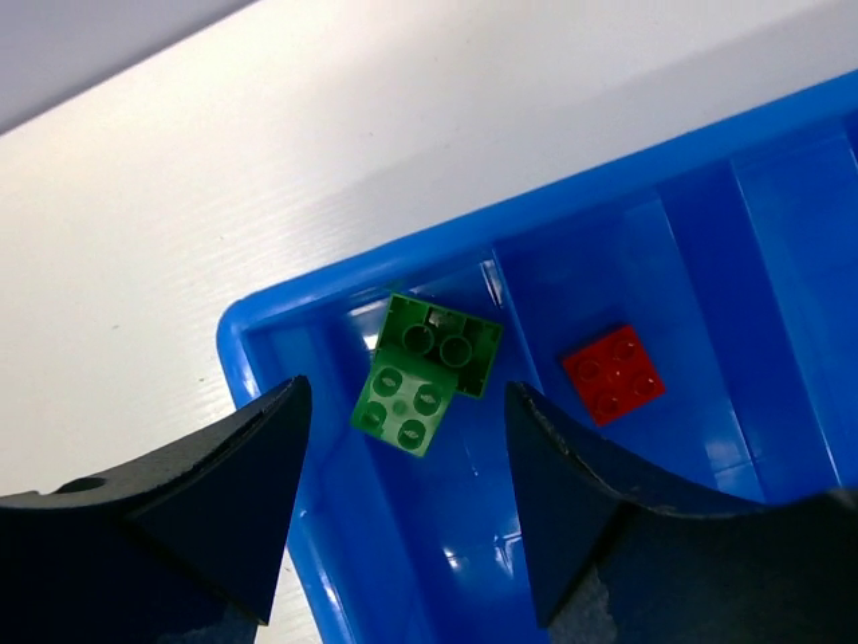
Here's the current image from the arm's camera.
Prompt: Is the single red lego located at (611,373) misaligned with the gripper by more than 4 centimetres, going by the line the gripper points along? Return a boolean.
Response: True

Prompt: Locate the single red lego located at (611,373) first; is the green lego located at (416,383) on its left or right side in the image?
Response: Left.

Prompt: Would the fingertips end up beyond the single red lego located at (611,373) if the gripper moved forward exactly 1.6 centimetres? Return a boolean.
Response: False

